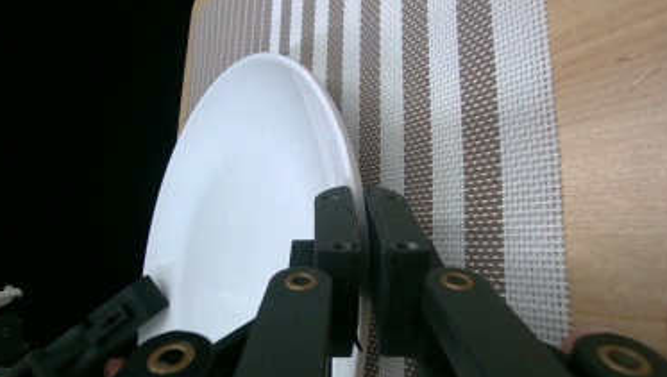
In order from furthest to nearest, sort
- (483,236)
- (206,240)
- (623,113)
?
(206,240), (483,236), (623,113)

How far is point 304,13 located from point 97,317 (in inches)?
8.13

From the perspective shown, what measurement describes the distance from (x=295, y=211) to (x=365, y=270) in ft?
0.269

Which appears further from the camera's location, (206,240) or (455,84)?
(206,240)

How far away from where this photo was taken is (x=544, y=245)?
94 millimetres

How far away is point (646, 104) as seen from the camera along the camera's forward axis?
0.083 metres

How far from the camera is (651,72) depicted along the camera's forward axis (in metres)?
0.083

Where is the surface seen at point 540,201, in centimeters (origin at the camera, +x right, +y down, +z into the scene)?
(5.1, 0.3, 9.7)

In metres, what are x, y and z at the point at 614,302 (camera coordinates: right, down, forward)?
(0.059, 0.024, 0.082)

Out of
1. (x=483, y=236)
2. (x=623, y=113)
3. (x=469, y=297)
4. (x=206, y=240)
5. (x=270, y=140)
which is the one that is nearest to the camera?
(x=469, y=297)

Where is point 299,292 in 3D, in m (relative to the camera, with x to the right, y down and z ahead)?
(-0.006, 0.018, 0.065)

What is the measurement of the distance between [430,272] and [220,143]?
0.170 metres

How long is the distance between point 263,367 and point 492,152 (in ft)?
0.281

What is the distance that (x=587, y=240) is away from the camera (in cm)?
8.8

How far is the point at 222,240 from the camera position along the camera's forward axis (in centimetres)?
21.2

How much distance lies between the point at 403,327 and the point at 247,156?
0.142 meters

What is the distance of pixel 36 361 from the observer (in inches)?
7.66

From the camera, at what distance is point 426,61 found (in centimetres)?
13.2

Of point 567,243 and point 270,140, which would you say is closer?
point 567,243

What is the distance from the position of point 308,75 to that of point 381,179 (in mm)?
45

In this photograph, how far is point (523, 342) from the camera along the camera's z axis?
54 mm

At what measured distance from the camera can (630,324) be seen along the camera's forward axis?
0.260ft

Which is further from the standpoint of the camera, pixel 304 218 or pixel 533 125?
pixel 304 218
